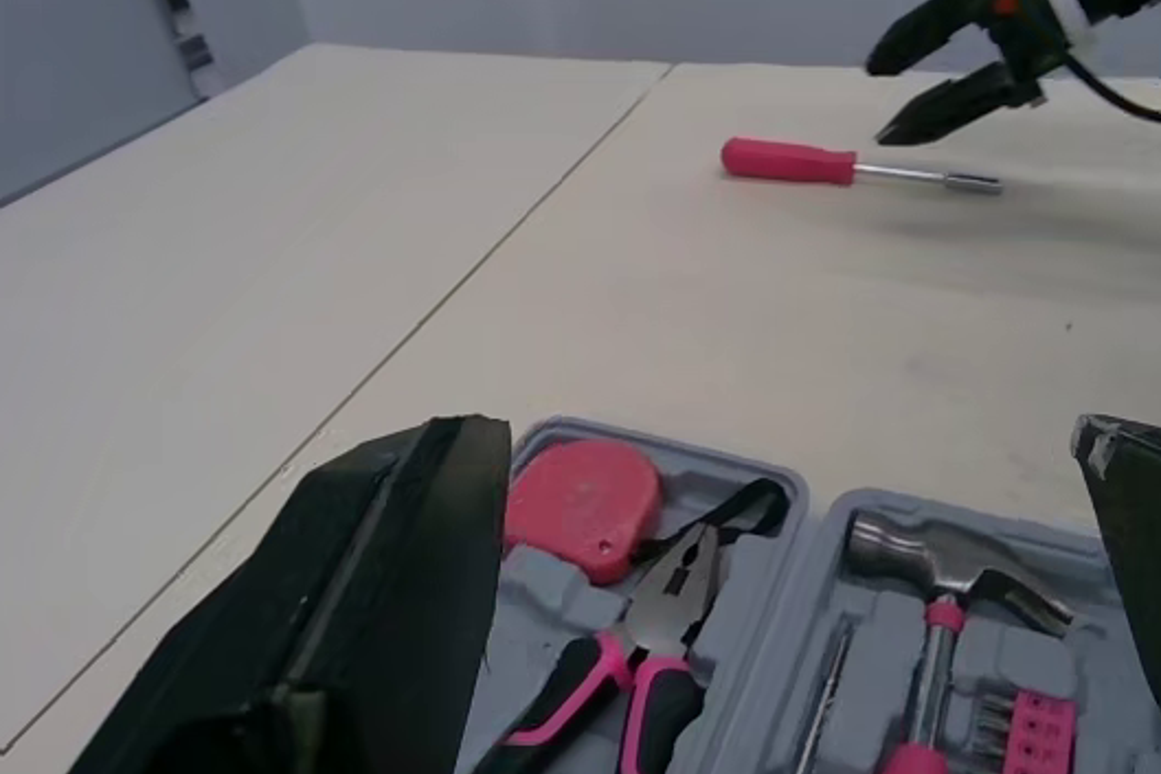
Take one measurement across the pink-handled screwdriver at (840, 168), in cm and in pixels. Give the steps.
Physical size ~ 16.8 cm
Edges: (722, 155), (1001, 186)
Size in pixels = sqrt((1001 - 722)**2 + (186 - 155)**2) = 281 px
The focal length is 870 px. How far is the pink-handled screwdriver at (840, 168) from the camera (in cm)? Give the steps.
Distance from the camera = focal length * physical size / size in pixels = 870 * 16.8 / 281 = 52.0 cm
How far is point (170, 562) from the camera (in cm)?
33.0
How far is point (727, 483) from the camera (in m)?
0.322
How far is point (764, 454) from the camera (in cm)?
35.2
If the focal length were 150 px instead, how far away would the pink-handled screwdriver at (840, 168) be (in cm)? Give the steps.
Distance from the camera = focal length * physical size / size in pixels = 150 * 16.8 / 281 = 9.0 cm
